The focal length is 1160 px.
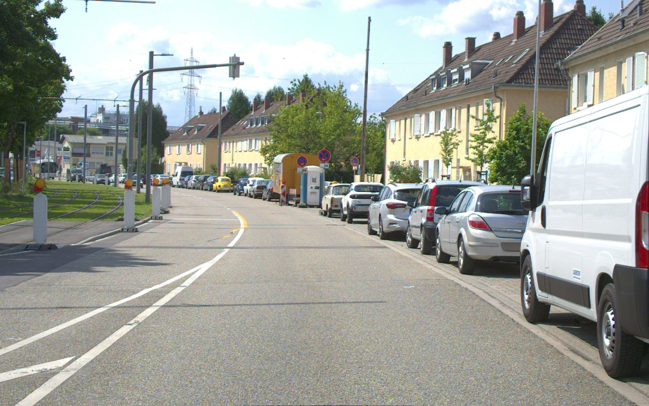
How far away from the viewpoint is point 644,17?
135ft

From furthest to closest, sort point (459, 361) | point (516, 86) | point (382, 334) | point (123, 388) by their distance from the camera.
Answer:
point (516, 86) > point (382, 334) > point (459, 361) > point (123, 388)

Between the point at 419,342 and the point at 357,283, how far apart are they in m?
5.96

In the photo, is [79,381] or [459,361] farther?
[459,361]

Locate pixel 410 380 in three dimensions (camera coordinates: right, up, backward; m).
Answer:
(0.66, -1.34, -8.62)

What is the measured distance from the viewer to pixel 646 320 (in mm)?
8091

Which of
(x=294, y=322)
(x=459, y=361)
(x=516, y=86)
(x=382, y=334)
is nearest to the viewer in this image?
(x=459, y=361)

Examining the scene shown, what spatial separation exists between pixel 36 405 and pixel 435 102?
65616mm

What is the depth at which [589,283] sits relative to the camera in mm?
9637

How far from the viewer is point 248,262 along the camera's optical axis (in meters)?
20.5

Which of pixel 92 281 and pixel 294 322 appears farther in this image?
pixel 92 281

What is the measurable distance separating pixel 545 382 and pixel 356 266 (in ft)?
37.1

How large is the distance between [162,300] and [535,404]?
712cm

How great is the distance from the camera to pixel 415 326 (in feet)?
38.4

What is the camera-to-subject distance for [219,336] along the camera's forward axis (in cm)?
1089

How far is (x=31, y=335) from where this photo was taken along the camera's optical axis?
1082 centimetres

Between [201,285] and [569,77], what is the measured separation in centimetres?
4340

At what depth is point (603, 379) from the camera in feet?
28.6

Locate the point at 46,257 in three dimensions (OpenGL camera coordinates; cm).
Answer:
(-509, -107, -2131)

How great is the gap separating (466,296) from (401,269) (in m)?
4.48

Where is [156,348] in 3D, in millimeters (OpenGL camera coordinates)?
(-1444, -1288, -10068)

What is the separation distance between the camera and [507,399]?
7.93m

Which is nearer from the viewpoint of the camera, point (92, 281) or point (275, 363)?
point (275, 363)
